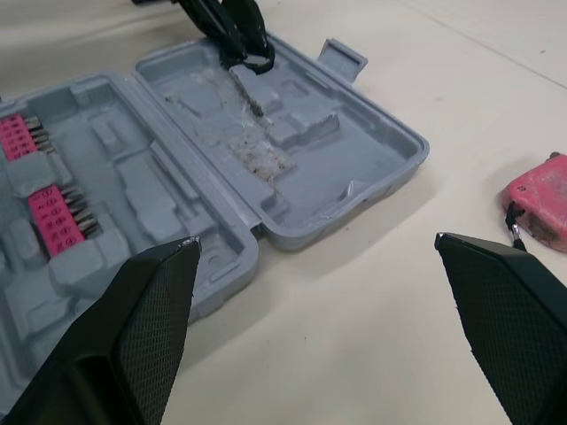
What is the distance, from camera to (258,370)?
0.498 ft

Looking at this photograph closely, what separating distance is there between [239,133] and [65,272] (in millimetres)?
134

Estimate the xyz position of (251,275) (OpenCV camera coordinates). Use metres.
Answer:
(-0.017, 0.030, 0.168)

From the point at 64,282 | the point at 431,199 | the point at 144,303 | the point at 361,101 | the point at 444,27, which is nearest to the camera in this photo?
the point at 144,303

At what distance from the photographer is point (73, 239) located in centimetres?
17.5

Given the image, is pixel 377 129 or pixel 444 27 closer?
pixel 377 129

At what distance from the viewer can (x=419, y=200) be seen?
0.215 metres

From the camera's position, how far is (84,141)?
0.229m

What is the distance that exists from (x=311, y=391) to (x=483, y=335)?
0.297 ft

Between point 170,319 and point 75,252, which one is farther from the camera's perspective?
point 75,252

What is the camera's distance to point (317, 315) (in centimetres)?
16.8

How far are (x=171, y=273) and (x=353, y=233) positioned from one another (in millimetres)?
136

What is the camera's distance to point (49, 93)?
0.237 metres

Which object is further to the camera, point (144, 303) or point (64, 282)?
point (64, 282)

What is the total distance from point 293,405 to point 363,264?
7.8 cm

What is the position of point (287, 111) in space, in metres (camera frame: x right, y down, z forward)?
(0.001, -0.073, 0.251)

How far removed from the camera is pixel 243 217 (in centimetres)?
18.5

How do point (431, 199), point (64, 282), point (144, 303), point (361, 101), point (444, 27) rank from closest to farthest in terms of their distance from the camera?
1. point (144, 303)
2. point (64, 282)
3. point (431, 199)
4. point (361, 101)
5. point (444, 27)

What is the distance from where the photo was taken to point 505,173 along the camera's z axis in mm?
236

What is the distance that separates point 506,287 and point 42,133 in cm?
26.6

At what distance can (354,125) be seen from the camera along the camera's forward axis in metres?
0.247

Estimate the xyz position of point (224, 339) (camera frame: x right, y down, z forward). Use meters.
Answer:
(-0.028, 0.058, 0.159)
